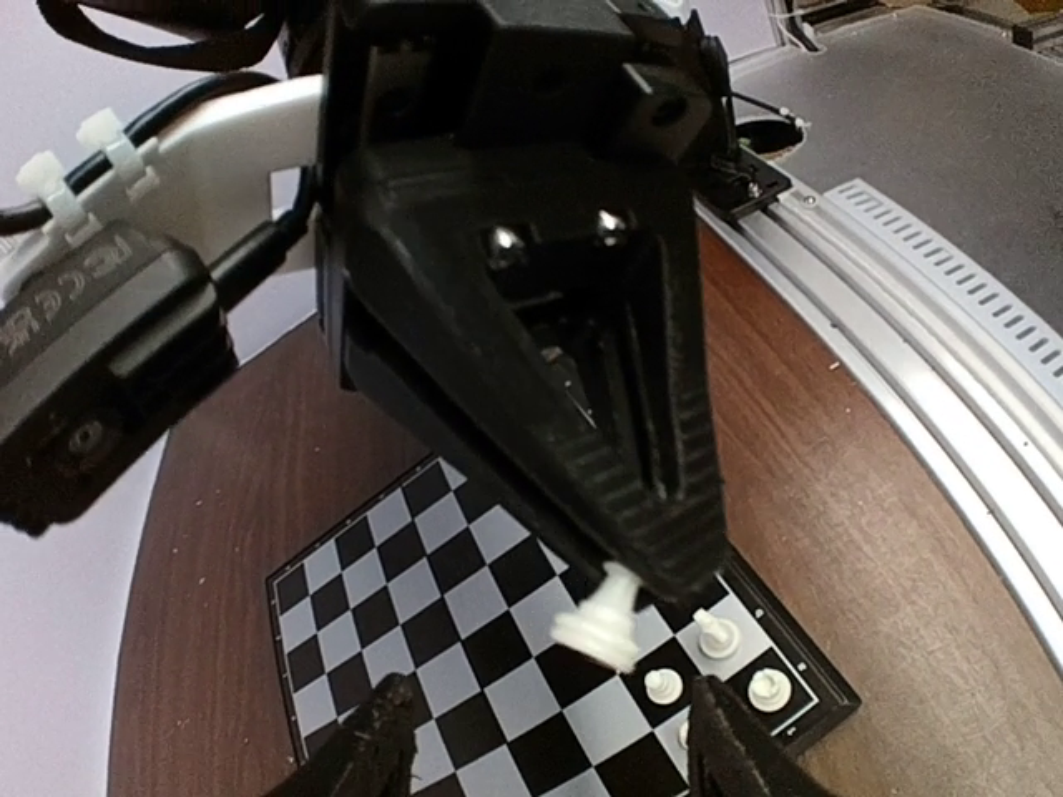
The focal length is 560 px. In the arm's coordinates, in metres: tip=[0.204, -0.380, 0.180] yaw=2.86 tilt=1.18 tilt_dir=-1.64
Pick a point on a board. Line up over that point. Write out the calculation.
Board: at (382, 581)
Where the gripper would land: (721, 755)
Error right in the image: about -0.189 m
Error up in the image: about 0.110 m
Image right, in the arm's axes = (cos(yaw), sin(yaw)) = (cos(2.86), sin(2.86)) = (-0.961, 0.278)
Image up, in the arm's axes = (-sin(yaw), cos(yaw)) = (-0.278, -0.961)
Move = error right * image right + error up * image up = -0.189 * (-0.961, 0.278) + 0.110 * (-0.278, -0.961) = (0.151, -0.158) m
Goal = tip + move = (0.204, -0.380) + (0.151, -0.158) = (0.355, -0.538) m
Length of the move = sqrt(0.151^2 + (-0.158)^2) = 0.219 m
Lined up before moving (within 0.02 m)? 0.219 >= 0.02, so no
